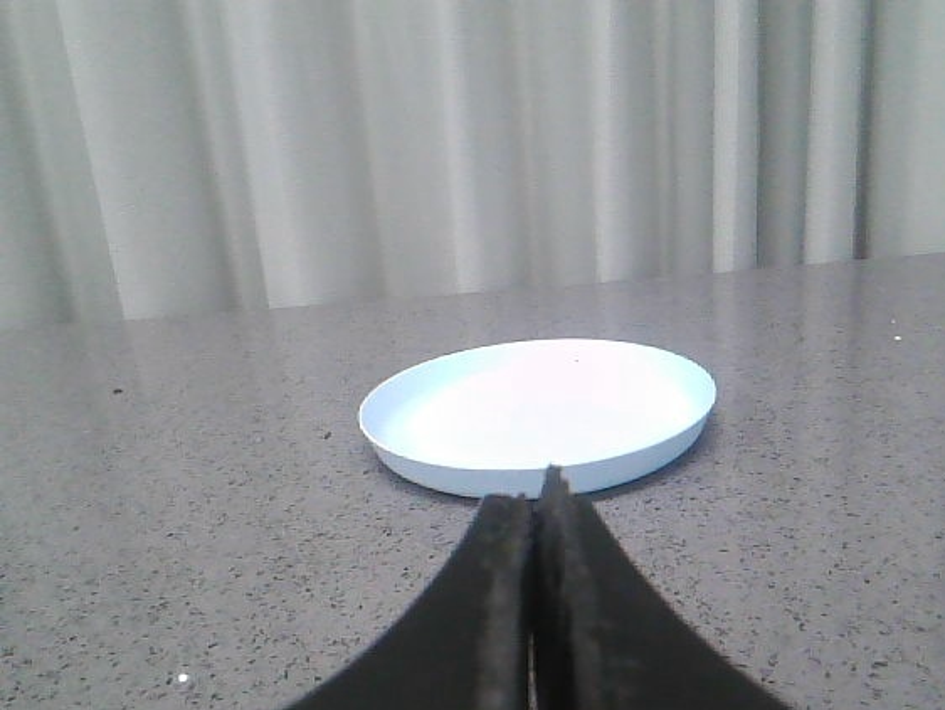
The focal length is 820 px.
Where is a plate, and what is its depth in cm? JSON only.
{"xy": [538, 409], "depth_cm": 46.7}
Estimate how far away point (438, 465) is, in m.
0.358
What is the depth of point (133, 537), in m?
0.362
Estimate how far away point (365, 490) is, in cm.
38.9
